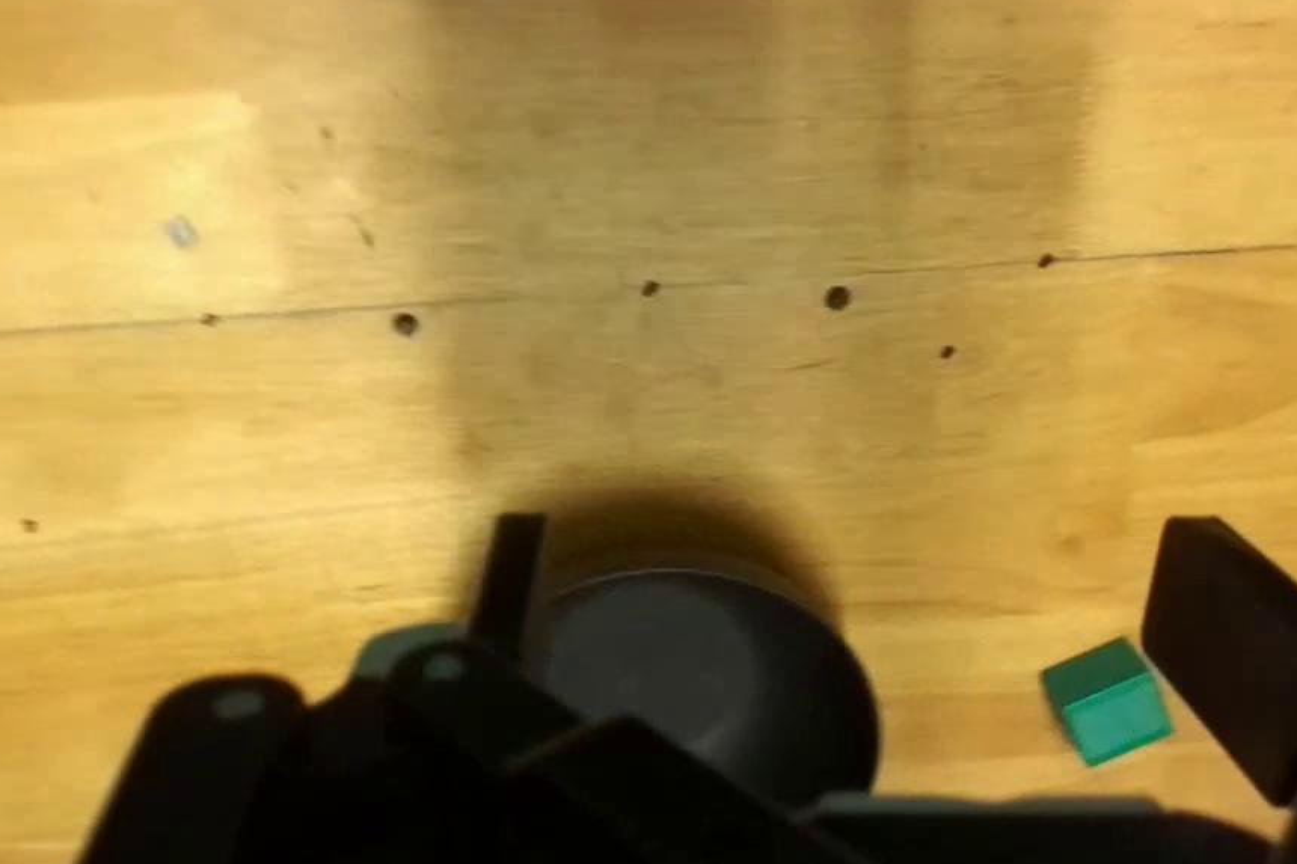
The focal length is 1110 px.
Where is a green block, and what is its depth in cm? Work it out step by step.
Location: (1104, 694)
Endpoints: (1086, 652), (1128, 752)
Span in the image = √((1128 - 1086)² + (752 - 652)²) = 108 px
Real span ≈ 4.8 cm
Distance from the camera = focal length · real span / span in the image = 1110 · 4.8 / 108 = 49.3 cm
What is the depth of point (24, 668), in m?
0.457
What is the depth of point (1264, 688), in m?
0.133
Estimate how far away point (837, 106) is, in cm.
38.8
